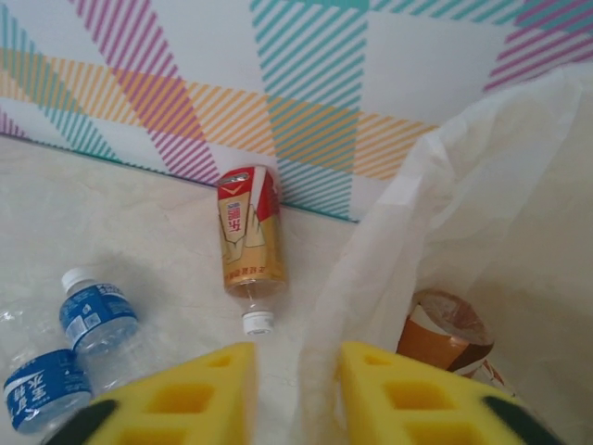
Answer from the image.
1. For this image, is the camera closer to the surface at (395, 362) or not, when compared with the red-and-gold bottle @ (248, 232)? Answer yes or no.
Yes.
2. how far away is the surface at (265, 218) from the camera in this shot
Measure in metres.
About 0.390 m.
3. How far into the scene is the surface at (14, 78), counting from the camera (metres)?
About 0.448 m.
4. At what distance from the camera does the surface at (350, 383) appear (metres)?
About 0.076 m.
